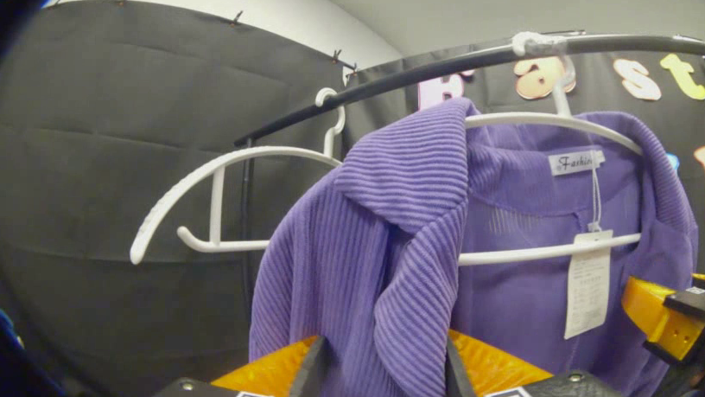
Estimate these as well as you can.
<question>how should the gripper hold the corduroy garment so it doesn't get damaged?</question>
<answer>Pinch a fold of the fabric gently and avoid tugging on the paper tag or its string.</answer>
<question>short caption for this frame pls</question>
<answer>Purple corduroy jacket on a clothes rail</answer>
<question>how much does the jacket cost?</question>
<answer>Can't tell, since no price is readable in the photo.</answer>
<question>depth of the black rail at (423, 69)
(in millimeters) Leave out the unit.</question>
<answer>232</answer>
